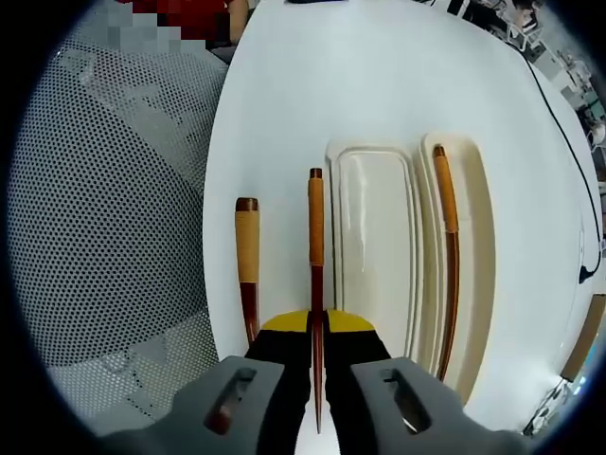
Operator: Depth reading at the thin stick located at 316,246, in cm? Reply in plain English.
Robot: The depth is 12.4 cm.
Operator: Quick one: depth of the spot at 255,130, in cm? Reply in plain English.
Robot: That's 14.1 cm.
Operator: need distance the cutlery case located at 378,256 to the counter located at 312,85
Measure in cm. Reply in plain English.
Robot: My estimate is 14.5 cm.
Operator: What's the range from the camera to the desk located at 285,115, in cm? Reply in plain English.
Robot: It's roughly 14.0 cm from the lens.
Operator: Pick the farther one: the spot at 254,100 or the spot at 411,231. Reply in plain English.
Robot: Probably the spot at 254,100.
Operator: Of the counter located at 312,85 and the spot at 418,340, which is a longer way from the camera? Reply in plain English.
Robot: The counter located at 312,85 is the farther one.
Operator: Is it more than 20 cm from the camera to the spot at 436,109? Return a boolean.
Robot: False
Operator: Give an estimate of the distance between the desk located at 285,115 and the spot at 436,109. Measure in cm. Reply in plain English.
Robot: Roughly 13.2 cm in a straight line.
